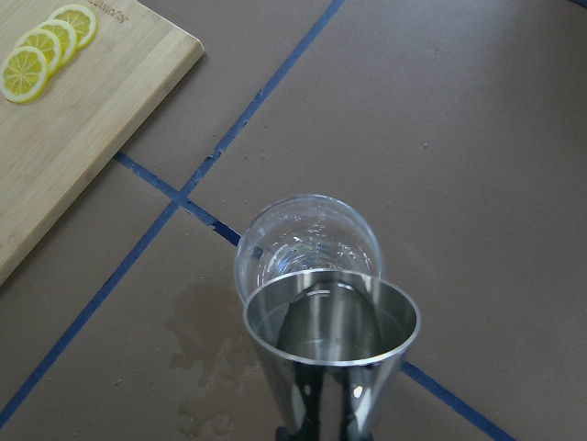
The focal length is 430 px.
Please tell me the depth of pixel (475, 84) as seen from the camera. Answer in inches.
16.1 inches
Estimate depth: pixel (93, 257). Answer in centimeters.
39.9 centimeters
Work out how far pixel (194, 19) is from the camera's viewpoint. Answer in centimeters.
46.0 centimeters
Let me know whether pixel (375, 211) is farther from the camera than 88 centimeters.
No
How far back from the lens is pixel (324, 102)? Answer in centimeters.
42.0 centimeters
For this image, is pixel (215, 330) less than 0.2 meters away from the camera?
No
